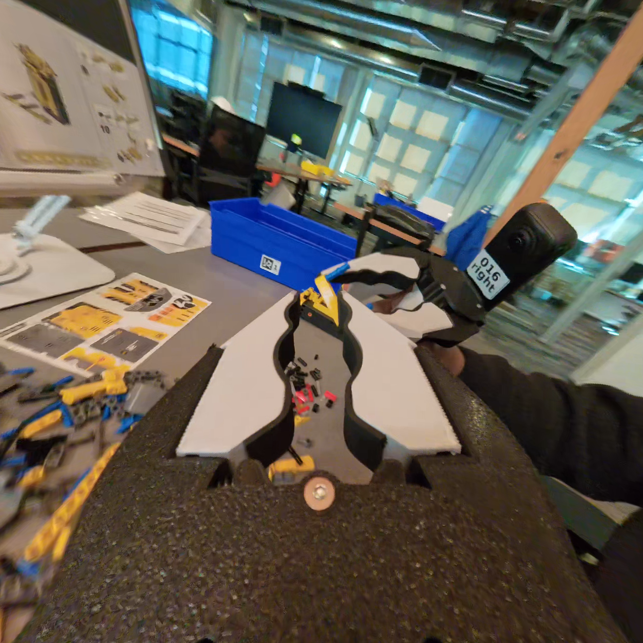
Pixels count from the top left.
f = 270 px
the sticker sheet at pixel 104,323 distance to camera (mm): 319
the blue bin at pixel 278,236 depth estimate (mm): 507
pixel 385,452 camera range (mm): 67
farther item, the grey table at pixel 226,295 vs pixel 64,169: grey table at pixel 226,295
